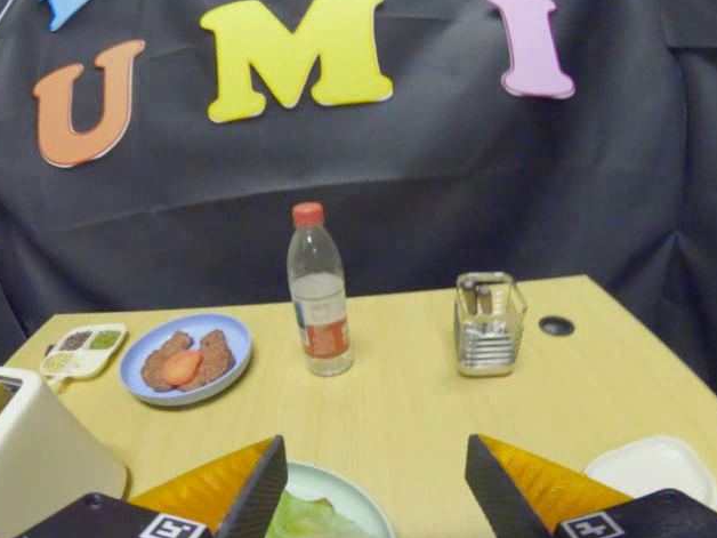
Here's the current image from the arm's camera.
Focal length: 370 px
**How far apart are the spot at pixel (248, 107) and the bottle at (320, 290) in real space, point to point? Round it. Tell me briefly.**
Somewhere around 49 centimetres.

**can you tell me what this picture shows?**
a robot gripper is over a light wooden table with plates of food, a bottle and a metal basket, in front of a black cloth with colourful letters on it.

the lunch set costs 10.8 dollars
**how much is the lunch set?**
10.8 dollars

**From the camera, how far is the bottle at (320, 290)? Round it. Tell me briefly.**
Somewhere near 40 centimetres.

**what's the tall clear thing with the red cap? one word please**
bottle

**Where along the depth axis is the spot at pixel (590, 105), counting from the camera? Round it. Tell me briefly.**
Maybe 60 centimetres.

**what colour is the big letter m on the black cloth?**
the letter m is yellow.

